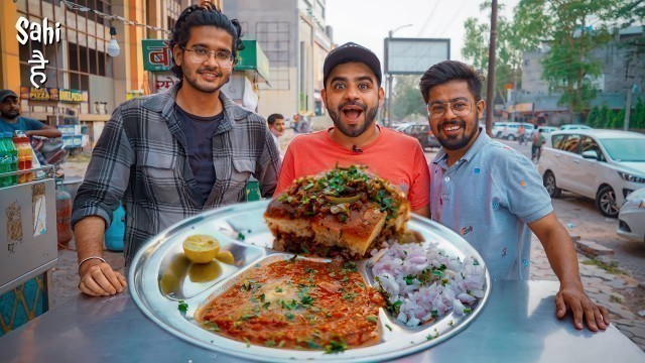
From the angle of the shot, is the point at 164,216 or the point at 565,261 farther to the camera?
the point at 164,216

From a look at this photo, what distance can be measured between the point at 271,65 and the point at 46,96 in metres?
36.2

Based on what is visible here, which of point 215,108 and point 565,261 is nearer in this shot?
point 565,261

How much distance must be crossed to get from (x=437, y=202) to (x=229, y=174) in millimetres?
1283

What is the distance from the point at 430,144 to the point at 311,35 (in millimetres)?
38371

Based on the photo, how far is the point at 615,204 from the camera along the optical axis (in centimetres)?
1227

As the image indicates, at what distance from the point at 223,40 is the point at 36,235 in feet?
10.3

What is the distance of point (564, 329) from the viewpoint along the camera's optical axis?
176 centimetres

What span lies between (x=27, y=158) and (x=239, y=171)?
267cm

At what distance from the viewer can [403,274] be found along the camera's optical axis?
6.89ft

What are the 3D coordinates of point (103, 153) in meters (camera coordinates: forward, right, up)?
(2.77, -1.26, 0.16)

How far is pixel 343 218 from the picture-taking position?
7.98ft

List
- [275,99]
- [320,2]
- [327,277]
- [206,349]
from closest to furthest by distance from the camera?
[206,349], [327,277], [275,99], [320,2]

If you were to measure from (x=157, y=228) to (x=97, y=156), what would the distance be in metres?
0.54

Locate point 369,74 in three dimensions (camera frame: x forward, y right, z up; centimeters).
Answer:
(266, 26, 59)

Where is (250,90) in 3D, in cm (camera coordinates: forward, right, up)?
(1453, -217, 275)

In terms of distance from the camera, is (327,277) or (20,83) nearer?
(327,277)

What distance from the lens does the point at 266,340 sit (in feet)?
5.36

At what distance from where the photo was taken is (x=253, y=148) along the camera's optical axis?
3195 millimetres

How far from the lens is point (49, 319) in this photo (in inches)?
65.1

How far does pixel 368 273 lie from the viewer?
2273 millimetres

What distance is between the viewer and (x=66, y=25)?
2131cm

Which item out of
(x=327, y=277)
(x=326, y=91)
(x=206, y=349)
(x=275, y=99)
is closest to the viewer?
(x=206, y=349)
